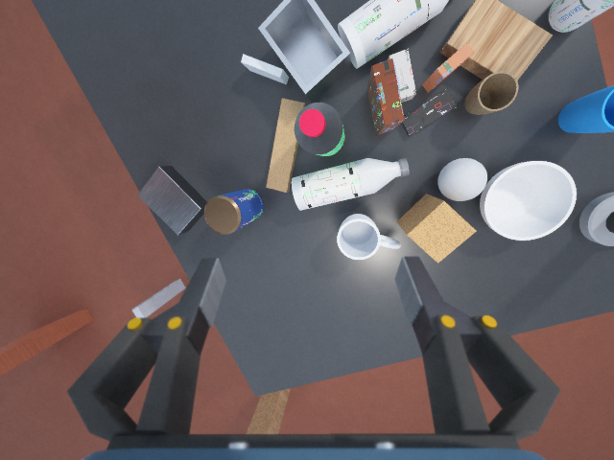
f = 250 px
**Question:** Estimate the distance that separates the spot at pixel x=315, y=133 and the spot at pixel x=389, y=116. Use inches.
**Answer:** 4 inches

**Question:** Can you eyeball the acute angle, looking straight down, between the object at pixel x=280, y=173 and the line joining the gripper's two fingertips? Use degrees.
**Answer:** 76°

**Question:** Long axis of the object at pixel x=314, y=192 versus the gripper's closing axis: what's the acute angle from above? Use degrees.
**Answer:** 14°

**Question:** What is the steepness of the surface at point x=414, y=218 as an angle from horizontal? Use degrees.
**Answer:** 90°

